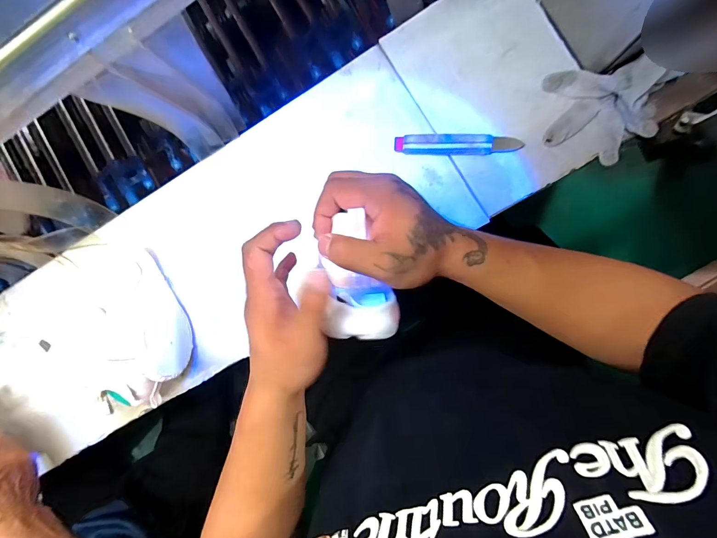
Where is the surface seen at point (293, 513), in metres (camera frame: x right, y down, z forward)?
(-0.063, 0.238, 0.321)

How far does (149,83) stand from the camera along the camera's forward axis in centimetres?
36.4

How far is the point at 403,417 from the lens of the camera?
33.2 cm

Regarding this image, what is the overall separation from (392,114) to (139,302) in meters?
0.462

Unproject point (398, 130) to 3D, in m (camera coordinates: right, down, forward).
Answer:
(0.056, -0.195, 0.464)

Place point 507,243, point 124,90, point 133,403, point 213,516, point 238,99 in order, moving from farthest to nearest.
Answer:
1. point 238,99
2. point 133,403
3. point 124,90
4. point 213,516
5. point 507,243

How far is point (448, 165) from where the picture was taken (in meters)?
0.450

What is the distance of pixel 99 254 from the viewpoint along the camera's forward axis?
20.42 inches

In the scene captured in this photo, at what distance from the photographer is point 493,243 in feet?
0.905

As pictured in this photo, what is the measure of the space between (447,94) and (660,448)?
436mm

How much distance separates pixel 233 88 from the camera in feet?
1.793

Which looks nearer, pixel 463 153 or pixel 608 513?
pixel 608 513

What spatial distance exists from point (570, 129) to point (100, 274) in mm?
707

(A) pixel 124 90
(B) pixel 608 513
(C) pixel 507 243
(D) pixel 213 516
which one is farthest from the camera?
(A) pixel 124 90

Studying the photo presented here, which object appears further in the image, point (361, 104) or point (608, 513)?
point (361, 104)

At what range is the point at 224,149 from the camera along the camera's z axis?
0.494 metres

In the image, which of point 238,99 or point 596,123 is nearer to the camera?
point 596,123

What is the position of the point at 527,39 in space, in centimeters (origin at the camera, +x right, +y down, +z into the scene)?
(22.4, -30.3, 43.5)

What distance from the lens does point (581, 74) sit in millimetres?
409

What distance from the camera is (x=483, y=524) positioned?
0.638 feet

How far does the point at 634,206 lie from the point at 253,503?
1442 mm

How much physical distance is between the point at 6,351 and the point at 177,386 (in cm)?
32.5

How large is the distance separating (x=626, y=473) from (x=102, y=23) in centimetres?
50.5
